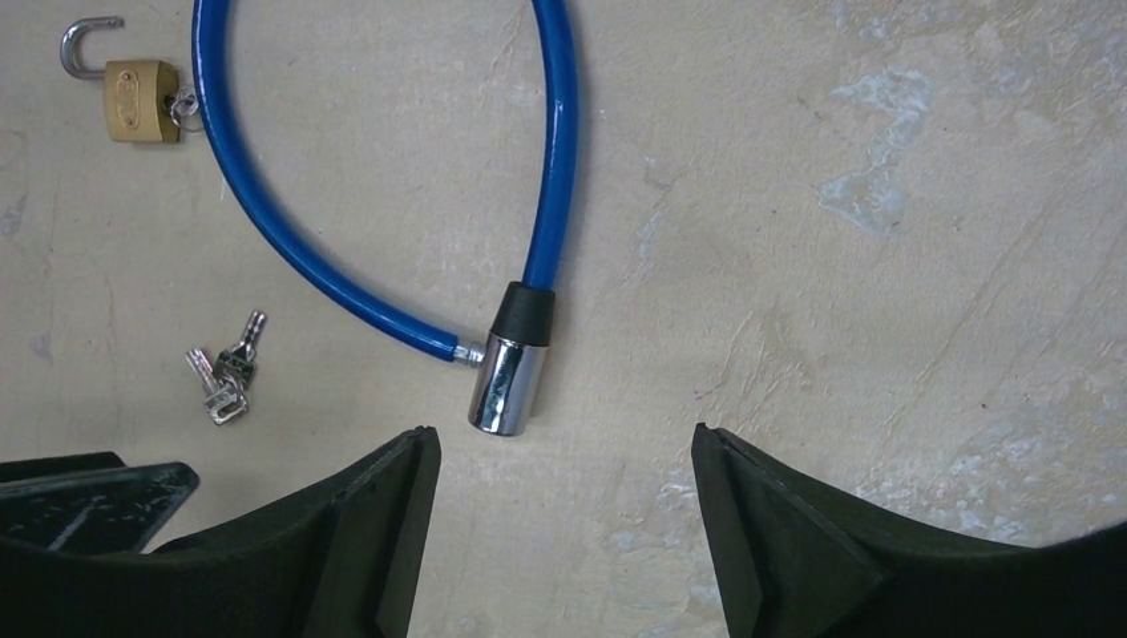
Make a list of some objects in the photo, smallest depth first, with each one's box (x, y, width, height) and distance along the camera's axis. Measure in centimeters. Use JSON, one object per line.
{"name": "blue cable bike lock", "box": [191, 0, 388, 436], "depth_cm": 22.7}
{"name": "brass padlock", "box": [60, 16, 121, 128], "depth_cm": 26.6}
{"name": "silver key", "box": [214, 311, 53, 80], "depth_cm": 28.2}
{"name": "silver key", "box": [186, 348, 63, 77], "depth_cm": 28.6}

